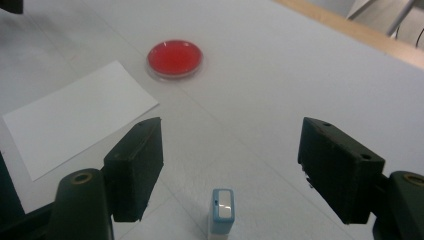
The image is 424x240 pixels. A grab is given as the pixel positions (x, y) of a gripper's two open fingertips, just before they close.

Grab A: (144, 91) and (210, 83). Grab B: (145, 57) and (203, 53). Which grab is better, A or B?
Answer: B

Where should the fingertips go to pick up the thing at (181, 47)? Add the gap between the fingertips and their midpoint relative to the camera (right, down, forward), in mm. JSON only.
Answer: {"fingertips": [[144, 66], [206, 60]], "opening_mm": 90, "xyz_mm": [-51, -82, 315]}

